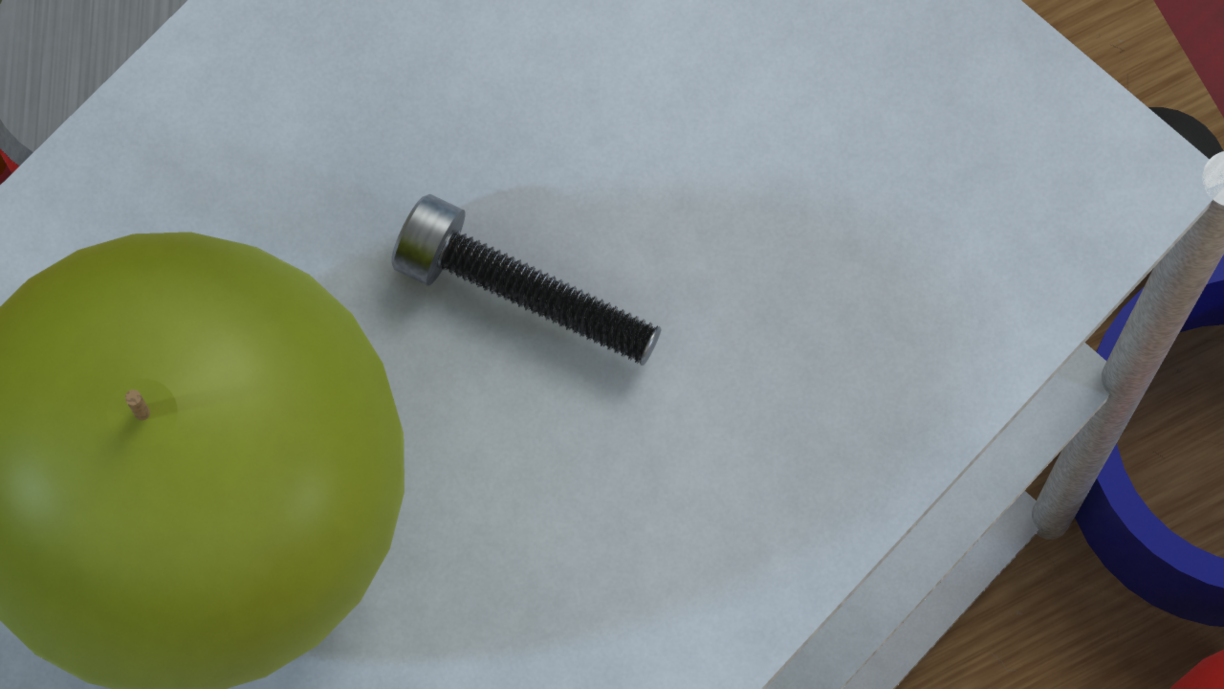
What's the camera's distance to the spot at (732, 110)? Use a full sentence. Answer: The spot at (732, 110) appears at a camera distance of 63.7 centimeters.
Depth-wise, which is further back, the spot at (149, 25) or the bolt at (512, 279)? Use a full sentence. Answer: Of the spot at (149, 25) and the bolt at (512, 279), the camera is farther from the spot at (149, 25).
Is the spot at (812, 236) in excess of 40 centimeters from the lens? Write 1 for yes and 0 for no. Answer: 1
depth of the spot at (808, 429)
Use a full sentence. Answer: Relative to the camera, the spot at (808, 429) sits at a depth of 62.1 centimeters.
